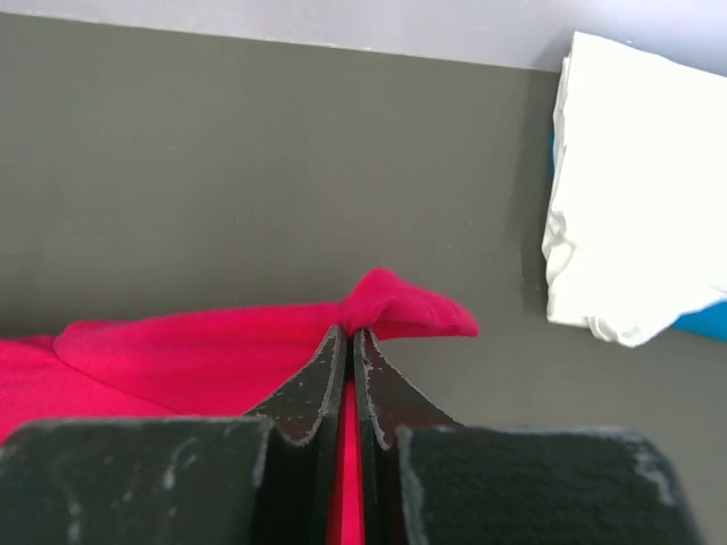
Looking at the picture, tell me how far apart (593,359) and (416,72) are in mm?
267

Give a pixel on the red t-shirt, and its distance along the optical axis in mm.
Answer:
(409, 309), 164 mm

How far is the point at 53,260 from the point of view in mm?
323

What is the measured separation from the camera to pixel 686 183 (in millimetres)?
294

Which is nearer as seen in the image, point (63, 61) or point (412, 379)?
point (412, 379)

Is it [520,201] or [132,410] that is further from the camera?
[520,201]

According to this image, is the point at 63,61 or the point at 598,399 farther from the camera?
the point at 63,61

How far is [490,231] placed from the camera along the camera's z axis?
337mm

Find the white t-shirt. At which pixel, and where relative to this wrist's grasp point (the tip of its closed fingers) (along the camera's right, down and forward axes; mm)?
(624, 204), offset (172, -66, 136)

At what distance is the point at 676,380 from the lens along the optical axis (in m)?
0.309

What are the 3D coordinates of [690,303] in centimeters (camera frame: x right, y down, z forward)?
(20.9, 1.8, 28.2)

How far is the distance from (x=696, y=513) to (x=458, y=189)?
0.883ft

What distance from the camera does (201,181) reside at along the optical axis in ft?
1.124

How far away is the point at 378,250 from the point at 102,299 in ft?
0.661

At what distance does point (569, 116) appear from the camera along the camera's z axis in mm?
308

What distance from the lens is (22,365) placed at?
261mm

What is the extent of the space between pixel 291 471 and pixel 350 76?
0.379 m

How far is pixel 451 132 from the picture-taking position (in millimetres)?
360

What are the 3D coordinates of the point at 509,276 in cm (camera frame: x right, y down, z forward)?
(10.8, 0.0, 32.8)
